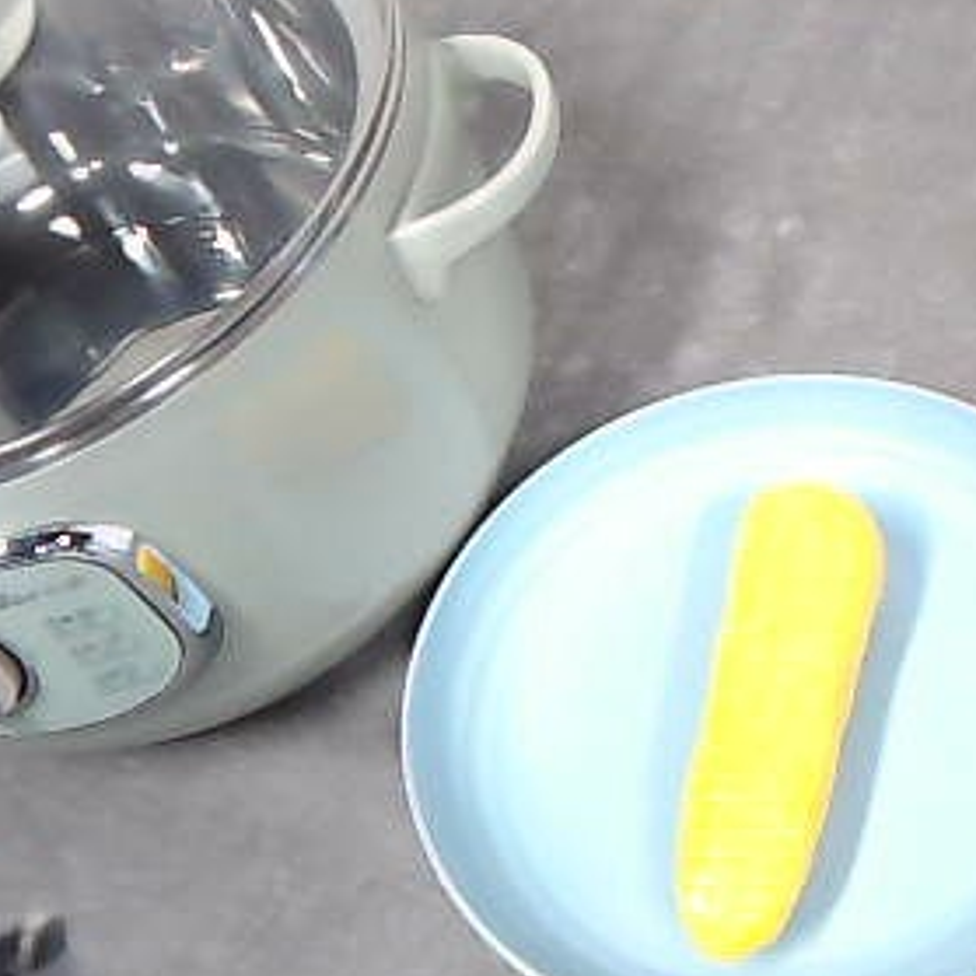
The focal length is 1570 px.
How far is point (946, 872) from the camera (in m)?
0.395
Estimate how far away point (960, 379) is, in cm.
47.8
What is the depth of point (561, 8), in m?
0.610
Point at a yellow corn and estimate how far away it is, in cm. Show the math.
Location: (806, 554)
Edge pixels: (724, 959), (825, 487)
Size in pixels = sqrt((825 - 724)^2 + (959 - 487)^2) = 483 px
Actual size ≈ 12.7 cm
Depth = focal length * actual size / size in pixels = 1570 * 12.7 / 483 = 41.3 cm
